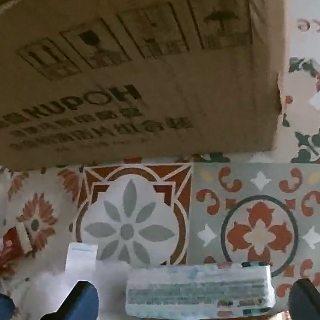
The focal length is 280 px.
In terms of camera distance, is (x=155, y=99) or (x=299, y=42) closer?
(x=155, y=99)

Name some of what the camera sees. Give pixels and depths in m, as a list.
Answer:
- tissue pack [199,290]: 0.119 m

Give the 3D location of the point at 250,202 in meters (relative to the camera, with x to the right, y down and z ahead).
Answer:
(0.058, 0.027, 0.176)

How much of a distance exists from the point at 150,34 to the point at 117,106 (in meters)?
0.05

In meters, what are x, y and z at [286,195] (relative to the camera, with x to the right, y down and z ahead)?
(0.081, 0.021, 0.170)

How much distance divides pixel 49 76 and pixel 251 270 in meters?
0.12

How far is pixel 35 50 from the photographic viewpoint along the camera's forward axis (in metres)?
0.09

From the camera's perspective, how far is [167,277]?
0.13 meters

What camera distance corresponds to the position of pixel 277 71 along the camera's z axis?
0.10 metres

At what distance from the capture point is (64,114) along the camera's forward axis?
0.14 m

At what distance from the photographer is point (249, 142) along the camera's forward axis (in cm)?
16.6

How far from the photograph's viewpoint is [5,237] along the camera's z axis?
215 millimetres

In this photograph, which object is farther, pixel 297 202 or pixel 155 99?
pixel 297 202

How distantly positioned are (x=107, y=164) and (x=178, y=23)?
0.15 metres

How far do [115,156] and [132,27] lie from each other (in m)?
0.13

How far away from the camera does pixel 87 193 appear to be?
219 mm

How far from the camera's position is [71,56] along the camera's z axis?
9.8 cm
